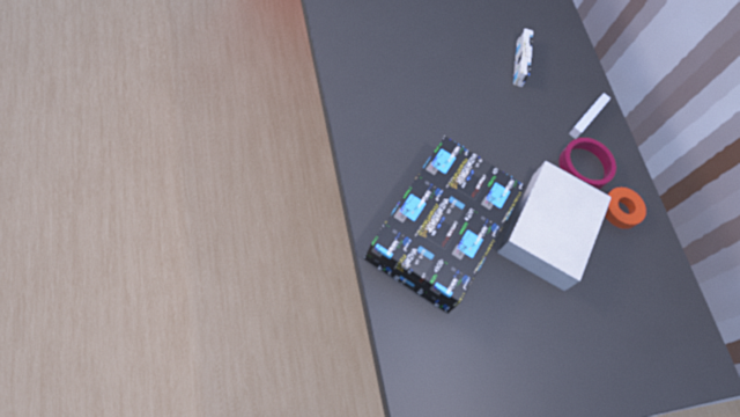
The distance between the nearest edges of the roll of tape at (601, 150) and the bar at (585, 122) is 12 millimeters.
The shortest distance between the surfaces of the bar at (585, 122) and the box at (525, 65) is 119 millimeters.
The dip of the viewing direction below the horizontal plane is 62 degrees.
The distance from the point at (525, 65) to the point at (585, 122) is 147 millimeters.
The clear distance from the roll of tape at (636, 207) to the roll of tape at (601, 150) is 15 millimeters.
